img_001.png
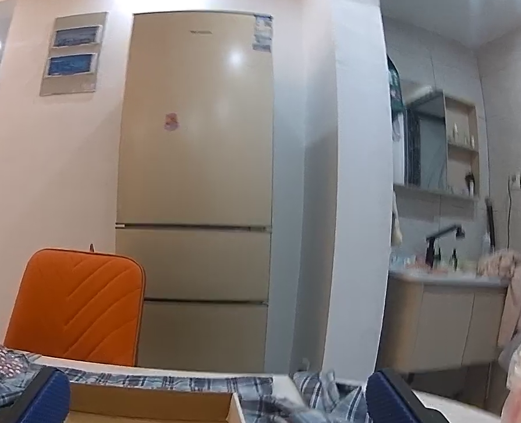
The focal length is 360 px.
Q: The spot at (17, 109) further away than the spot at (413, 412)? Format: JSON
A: {"answer": true}
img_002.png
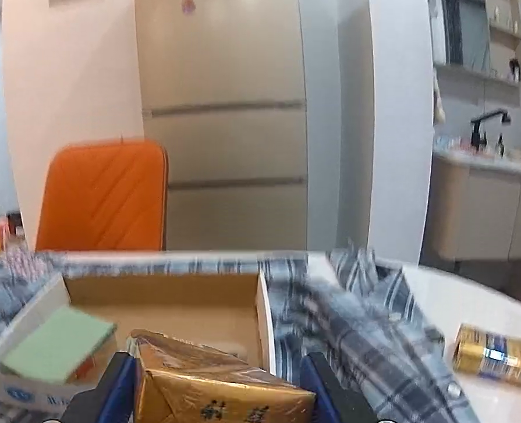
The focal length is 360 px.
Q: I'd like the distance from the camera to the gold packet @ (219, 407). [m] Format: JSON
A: {"answer_m": 0.09}
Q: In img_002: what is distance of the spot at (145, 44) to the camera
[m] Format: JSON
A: {"answer_m": 1.01}
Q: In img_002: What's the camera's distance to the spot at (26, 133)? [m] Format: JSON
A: {"answer_m": 1.54}
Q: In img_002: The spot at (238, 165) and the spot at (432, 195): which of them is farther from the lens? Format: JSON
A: {"answer": "spot at (432, 195)"}
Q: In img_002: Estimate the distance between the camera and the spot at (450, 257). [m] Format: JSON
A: {"answer_m": 1.34}
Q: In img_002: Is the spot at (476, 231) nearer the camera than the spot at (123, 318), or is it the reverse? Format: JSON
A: {"answer": "spot at (123, 318)"}
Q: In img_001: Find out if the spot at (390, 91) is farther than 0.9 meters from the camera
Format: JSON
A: {"answer": true}
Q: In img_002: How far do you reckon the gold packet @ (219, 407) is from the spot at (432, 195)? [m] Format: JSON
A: {"answer_m": 1.49}
